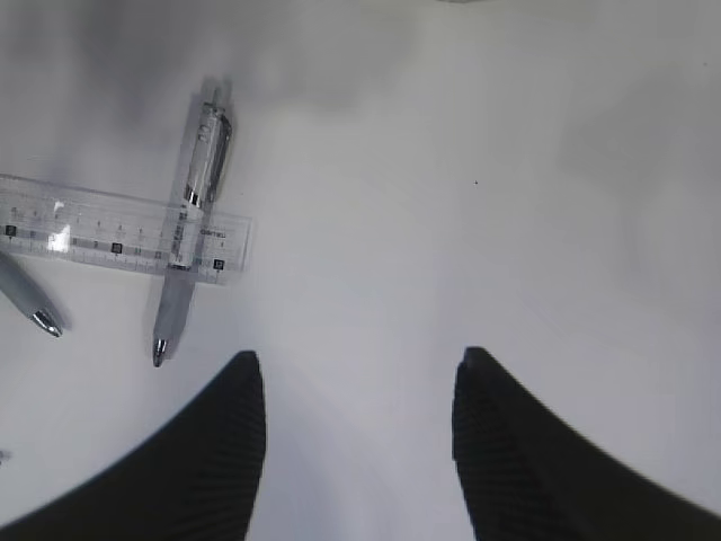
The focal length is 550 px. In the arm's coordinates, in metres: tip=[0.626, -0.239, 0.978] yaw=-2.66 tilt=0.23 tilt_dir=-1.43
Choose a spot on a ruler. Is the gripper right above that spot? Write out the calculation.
Ruler: pixel (106, 230)
Going straight down, the gripper lands at: (324, 226)
Gap right in the picture ≈ -0.110 m
Gap up in the picture ≈ 0.002 m
Picture right, in the arm's axes = (cos(yaw), sin(yaw)) = (cos(-2.66), sin(-2.66)) = (-0.886, -0.463)
Picture up, in the arm's axes = (-sin(yaw), cos(yaw)) = (0.463, -0.886)
Move = gap right * picture right + gap up * picture up = -0.110 * (-0.886, -0.463) + 0.002 * (0.463, -0.886) = (0.098, 0.049) m
Target = tip + move = (0.626, -0.239) + (0.098, 0.049) = (0.724, -0.190) m
Length of the move = sqrt(0.098^2 + 0.049^2) = 0.110 m
Lined up (within 0.02 m)? 0.110 >= 0.02, so no
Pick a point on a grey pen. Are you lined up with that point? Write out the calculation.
Grey pen: pixel (18, 286)
Going straight down, the gripper lands at: (324, 226)
Gap right in the picture ≈ -0.153 m
Gap up in the picture ≈ -0.026 m
Picture right, in the arm's axes = (cos(yaw), sin(yaw)) = (cos(-2.66), sin(-2.66)) = (-0.886, -0.463)
Picture up, in the arm's axes = (-sin(yaw), cos(yaw)) = (0.463, -0.886)
Move = gap right * picture right + gap up * picture up = -0.153 * (-0.886, -0.463) + (-0.026) * (0.463, -0.886) = (0.124, 0.094) m
Target = tip + move = (0.626, -0.239) + (0.124, 0.094) = (0.750, -0.145) m
Length of the move = sqrt(0.124^2 + 0.094^2) = 0.156 m
Lined up (within 0.02 m)? 0.156 >= 0.02, so no
